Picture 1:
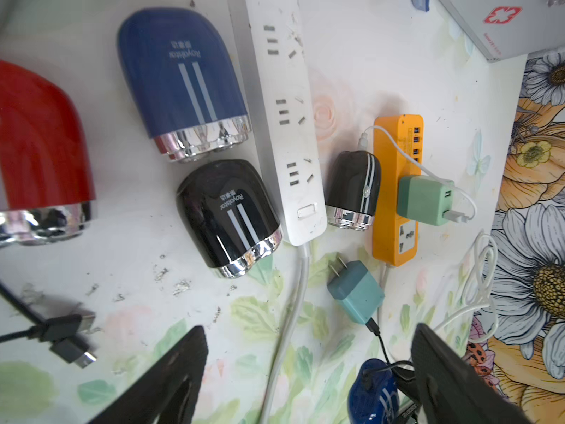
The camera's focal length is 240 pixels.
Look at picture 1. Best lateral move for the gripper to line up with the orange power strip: right.
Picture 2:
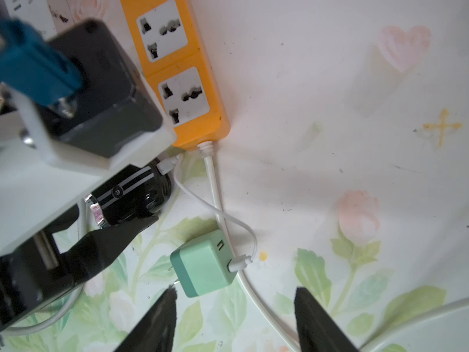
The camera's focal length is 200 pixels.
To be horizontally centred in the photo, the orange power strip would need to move right.
